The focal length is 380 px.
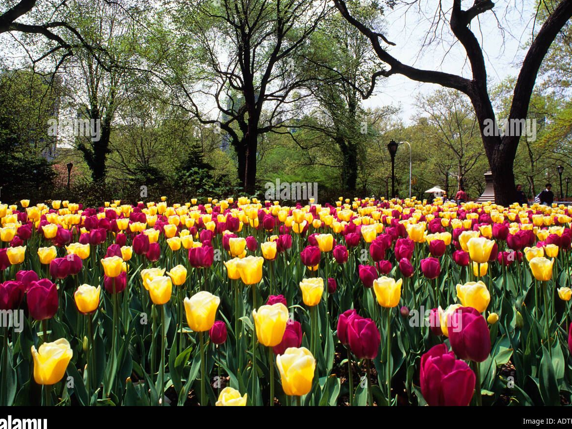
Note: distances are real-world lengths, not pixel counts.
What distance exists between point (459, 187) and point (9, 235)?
1574 inches

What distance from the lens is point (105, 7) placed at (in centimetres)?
2262

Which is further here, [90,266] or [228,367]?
[90,266]

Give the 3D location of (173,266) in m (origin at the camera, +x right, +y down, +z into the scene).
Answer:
(-0.92, 0.43, 3.11)

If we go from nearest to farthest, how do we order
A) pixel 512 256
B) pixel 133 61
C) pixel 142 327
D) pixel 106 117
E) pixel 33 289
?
pixel 33 289 < pixel 142 327 < pixel 512 256 < pixel 133 61 < pixel 106 117

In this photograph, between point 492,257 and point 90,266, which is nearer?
point 492,257

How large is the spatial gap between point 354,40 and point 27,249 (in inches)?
1035

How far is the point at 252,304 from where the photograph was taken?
231 cm

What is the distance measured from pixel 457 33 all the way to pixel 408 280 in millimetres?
11525

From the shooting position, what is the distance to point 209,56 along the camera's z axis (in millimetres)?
20061

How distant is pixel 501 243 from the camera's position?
3.69 metres

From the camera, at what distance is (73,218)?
376cm

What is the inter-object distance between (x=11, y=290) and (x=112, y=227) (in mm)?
1974

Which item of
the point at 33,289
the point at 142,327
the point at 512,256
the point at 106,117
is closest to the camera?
the point at 33,289

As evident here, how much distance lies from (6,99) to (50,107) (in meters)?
1.98

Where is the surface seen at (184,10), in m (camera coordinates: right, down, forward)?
(-4.55, -9.19, 17.05)

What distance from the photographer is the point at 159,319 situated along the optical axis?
2190 millimetres

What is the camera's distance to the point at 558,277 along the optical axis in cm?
289

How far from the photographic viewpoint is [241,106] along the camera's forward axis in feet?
70.9

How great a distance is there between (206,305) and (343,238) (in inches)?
113

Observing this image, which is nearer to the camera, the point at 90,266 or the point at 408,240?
the point at 408,240

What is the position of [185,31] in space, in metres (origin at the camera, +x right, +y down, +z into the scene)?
(-4.92, -8.97, 18.54)

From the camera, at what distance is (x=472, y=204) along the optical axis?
6.23 m
